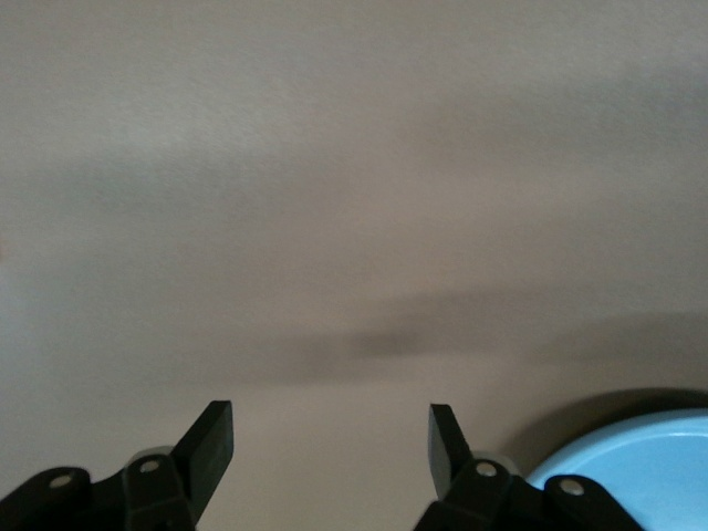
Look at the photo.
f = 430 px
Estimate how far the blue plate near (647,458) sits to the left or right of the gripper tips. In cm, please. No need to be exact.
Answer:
Looks like 16 centimetres to the right.
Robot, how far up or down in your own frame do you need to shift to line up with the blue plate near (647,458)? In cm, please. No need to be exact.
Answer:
Jog 4 centimetres down.
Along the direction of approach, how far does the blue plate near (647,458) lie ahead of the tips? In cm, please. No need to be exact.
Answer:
Around 5 centimetres to go.
